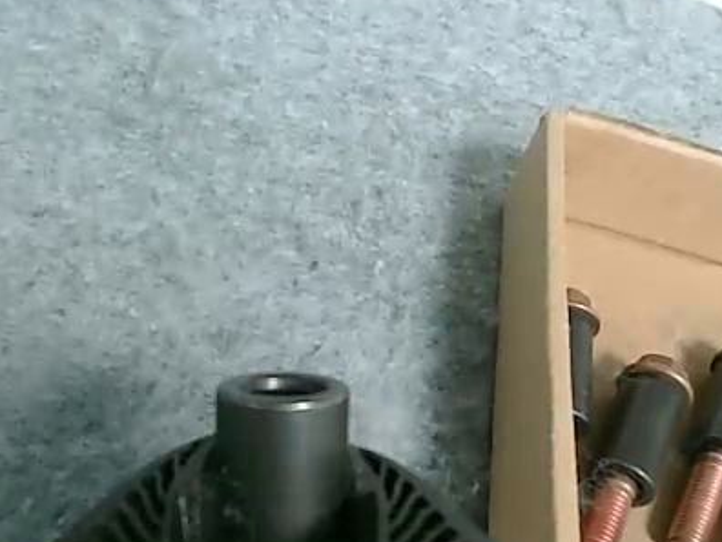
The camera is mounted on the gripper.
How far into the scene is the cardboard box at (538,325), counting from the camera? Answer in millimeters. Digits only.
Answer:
205
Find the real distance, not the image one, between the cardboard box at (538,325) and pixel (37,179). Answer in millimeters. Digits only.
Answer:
143
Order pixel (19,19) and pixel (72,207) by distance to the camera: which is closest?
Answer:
pixel (72,207)
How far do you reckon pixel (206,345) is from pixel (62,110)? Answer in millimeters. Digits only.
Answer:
93
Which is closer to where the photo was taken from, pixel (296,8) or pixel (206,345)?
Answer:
pixel (206,345)
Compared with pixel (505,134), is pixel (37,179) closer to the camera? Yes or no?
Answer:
yes
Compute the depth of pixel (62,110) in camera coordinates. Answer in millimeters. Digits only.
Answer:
250
